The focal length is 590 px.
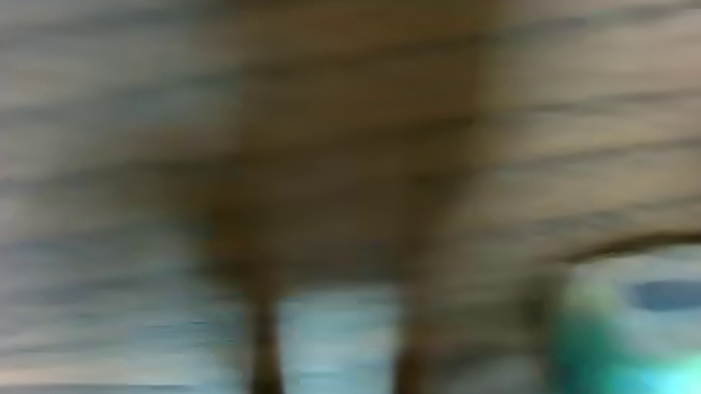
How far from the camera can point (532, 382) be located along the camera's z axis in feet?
0.31

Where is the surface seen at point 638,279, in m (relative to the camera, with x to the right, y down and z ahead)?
(0.041, 0.012, 0.083)

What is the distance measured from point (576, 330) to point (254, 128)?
54 mm

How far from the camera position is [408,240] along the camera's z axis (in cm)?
8.3

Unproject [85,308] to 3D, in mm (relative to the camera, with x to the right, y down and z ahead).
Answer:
(-39, 16, 84)

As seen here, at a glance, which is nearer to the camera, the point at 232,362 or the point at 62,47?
the point at 62,47

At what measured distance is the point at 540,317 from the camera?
0.09m

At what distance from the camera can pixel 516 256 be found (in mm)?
85

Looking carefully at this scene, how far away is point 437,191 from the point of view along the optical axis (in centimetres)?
8.0

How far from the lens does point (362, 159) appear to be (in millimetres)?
78

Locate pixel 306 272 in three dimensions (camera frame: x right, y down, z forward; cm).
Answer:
(-0.6, 1.1, 8.4)

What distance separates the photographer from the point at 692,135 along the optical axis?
7.9 cm

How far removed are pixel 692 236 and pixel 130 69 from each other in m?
0.08

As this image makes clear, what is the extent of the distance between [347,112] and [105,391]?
59mm

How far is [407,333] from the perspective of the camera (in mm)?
90

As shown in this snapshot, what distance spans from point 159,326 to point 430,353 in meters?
0.04

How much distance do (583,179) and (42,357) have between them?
0.08 metres

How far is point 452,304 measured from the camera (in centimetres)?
8.8

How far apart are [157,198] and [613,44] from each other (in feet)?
0.20
